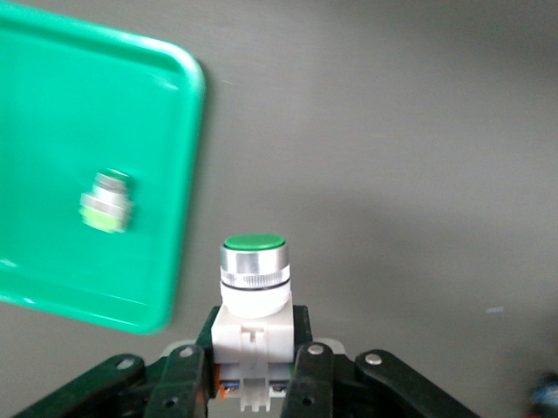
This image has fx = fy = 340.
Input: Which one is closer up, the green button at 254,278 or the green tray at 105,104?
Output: the green button
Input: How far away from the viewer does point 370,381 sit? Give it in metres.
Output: approx. 0.102 metres
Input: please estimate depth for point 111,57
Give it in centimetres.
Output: approx. 35.2 centimetres
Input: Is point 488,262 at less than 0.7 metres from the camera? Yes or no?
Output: yes
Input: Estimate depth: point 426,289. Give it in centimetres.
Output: approx. 39.7 centimetres
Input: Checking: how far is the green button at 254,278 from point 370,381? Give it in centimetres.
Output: approx. 5.3 centimetres
